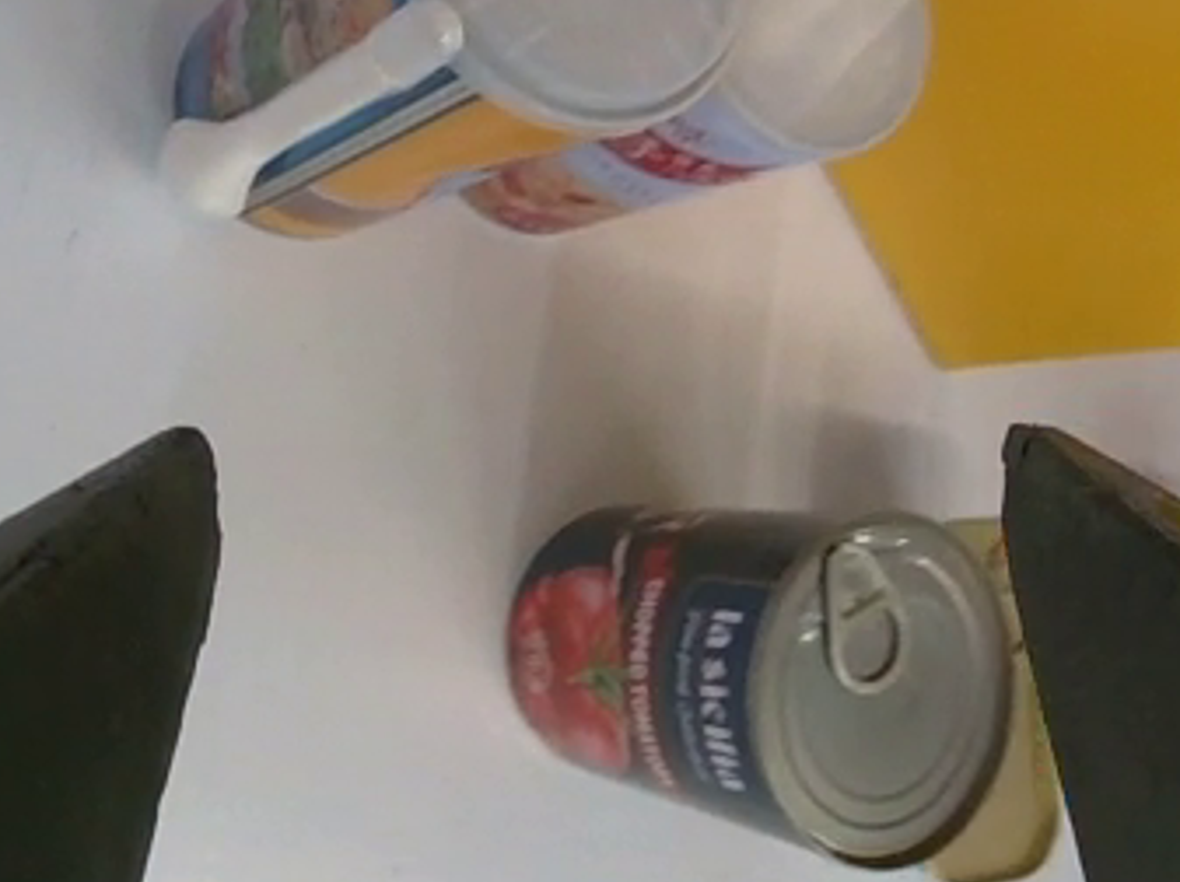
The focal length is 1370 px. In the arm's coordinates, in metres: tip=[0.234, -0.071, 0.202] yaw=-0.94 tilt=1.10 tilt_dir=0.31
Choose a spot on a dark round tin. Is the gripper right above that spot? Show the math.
Dark round tin: at (793, 673)
Where the gripper would land: (162, 474)
Gap right in the picture ≈ 0.102 m
Gap up in the picture ≈ -0.041 m
Picture right, in the arm's axes = (cos(yaw), sin(yaw)) = (cos(-0.94), sin(-0.94)) = (0.590, -0.808)
Picture up, in the arm's axes = (-sin(yaw), cos(yaw)) = (0.808, 0.590)
Move = gap right × picture right + gap up × picture up = 0.102 × (0.590, -0.808) + (-0.041) × (0.808, 0.590) = (0.027, -0.107) m
New position = tip + move = (0.234, -0.071) + (0.027, -0.107) = (0.261, -0.178) m
Distance to move = √(0.027² + (-0.107)²) = 0.110 m
Lined up (within 0.02 m)? 0.110 ≥ 0.02, so no
